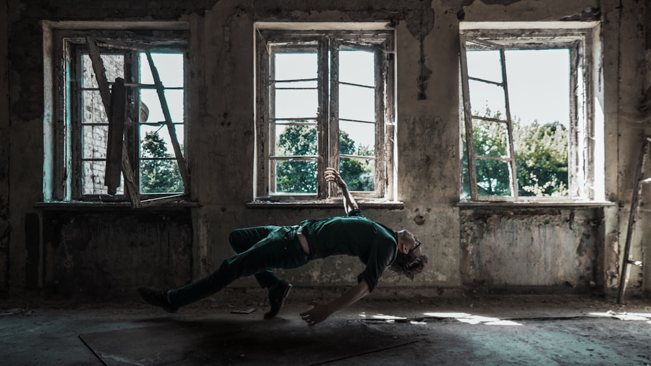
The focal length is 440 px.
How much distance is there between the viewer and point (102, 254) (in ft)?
13.4

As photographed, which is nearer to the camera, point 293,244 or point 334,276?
point 293,244

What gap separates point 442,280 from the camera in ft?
13.4

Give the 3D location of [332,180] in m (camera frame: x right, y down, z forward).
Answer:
(0.06, -0.02, 3.79)

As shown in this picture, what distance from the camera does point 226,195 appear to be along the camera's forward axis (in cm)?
407

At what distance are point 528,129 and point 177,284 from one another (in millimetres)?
7424

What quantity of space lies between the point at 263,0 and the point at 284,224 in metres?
2.08

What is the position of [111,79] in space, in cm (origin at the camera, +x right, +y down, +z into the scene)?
(-242, -118, 499)

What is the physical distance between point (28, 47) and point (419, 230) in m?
3.99

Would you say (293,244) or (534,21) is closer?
(293,244)

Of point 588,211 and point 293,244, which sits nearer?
point 293,244

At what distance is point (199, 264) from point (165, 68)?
1936 mm

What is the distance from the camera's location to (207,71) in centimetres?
409

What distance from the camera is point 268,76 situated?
4348mm

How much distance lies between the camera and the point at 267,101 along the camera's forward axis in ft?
14.2

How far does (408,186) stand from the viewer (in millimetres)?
4109

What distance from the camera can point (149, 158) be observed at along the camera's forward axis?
434 cm

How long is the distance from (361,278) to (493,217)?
1.98m

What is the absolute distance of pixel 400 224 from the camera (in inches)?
160

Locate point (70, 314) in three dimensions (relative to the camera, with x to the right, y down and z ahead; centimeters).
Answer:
(-209, 108, 362)

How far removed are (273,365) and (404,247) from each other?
1.27m
